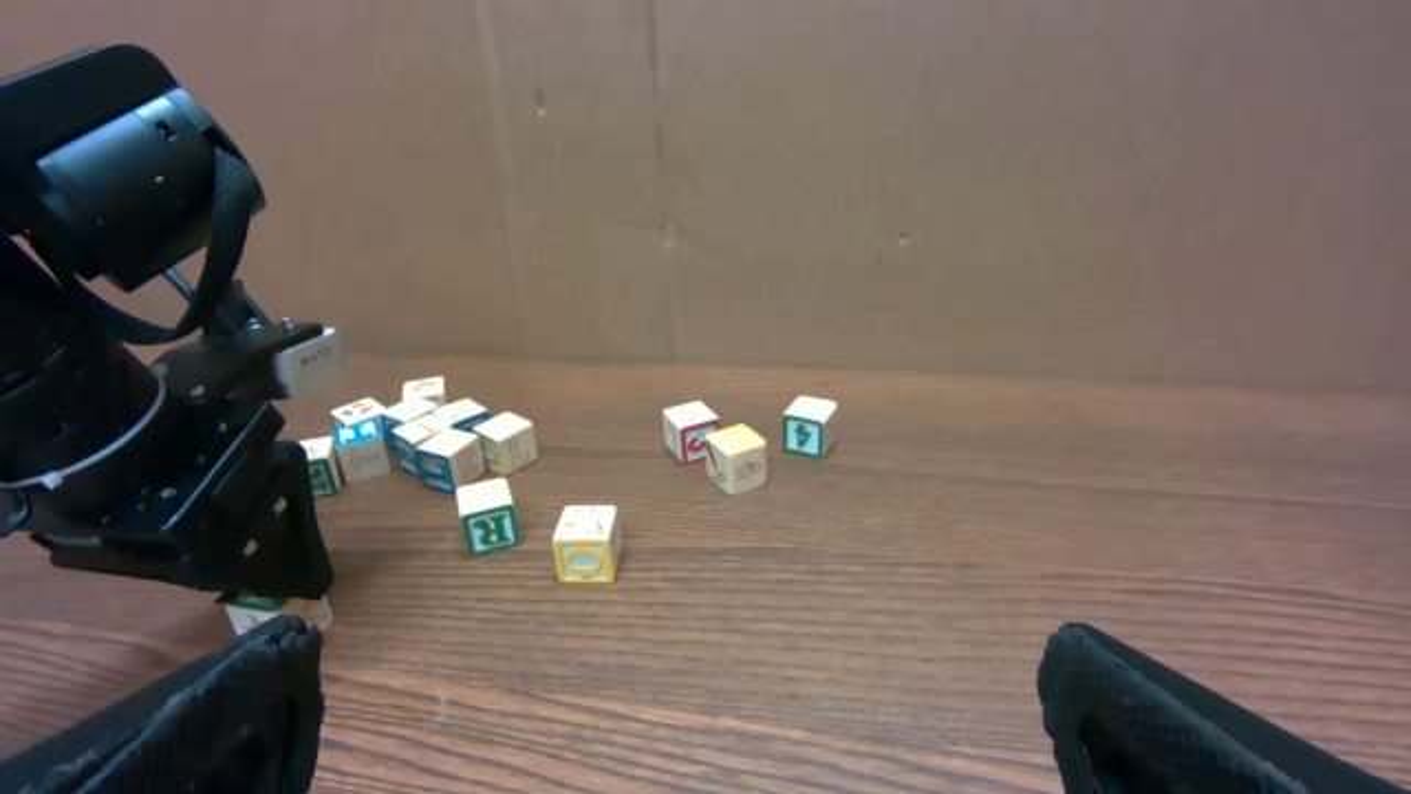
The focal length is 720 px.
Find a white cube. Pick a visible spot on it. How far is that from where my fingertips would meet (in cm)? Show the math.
Where the fingertips would meet: pixel (697, 657), depth ≈ 9.5 cm
White cube: pixel (508, 431), depth ≈ 48.5 cm
Forward = object depth - fingertip depth = 48.5 - 9.5 = 39.0 cm
Right of the fingertips ≈ -12.9 cm
Down from the fingertips ≈ -1.0 cm
Total distance = √(forward² + right² + down²) = √(39.0² + (-12.9)² + (-1.0)²) = 41.1 cm
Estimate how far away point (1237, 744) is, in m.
0.063
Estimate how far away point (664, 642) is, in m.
0.342
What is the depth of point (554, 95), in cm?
57.4
